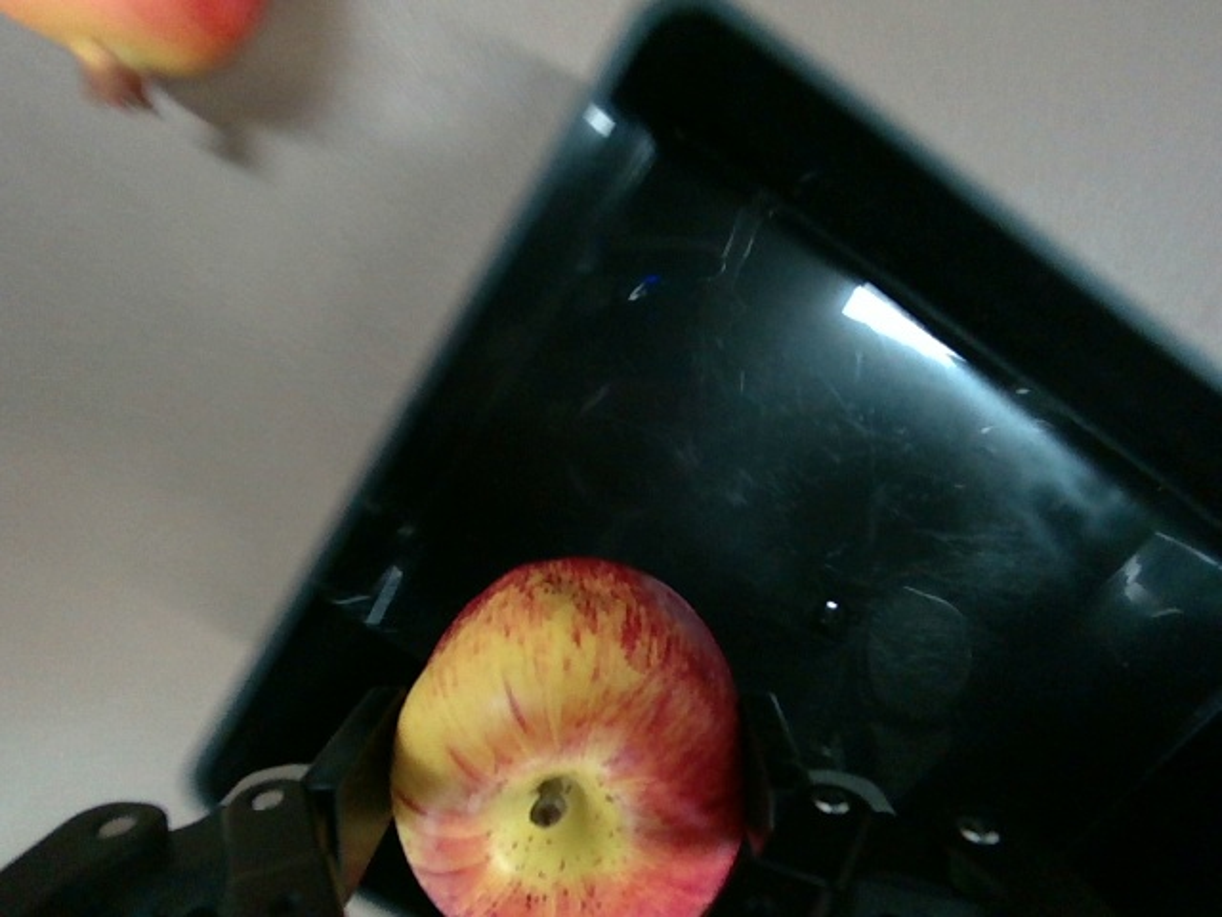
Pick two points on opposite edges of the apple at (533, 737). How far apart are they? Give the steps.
True size ~ 6.5 cm
Endpoints: (396, 737), (739, 737)
Size in pixels = 739 - 396 = 343 px
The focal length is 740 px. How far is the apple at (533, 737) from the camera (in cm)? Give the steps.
Depth = focal length * true size / size in pixels = 740 * 6.5 / 343 = 14.0 cm
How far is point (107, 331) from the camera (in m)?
0.271
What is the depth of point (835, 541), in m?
0.275
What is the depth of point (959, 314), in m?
0.243
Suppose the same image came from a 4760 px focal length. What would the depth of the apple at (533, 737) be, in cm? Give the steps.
Depth = focal length * true size / size in pixels = 4760 * 6.5 / 343 = 90.2 cm
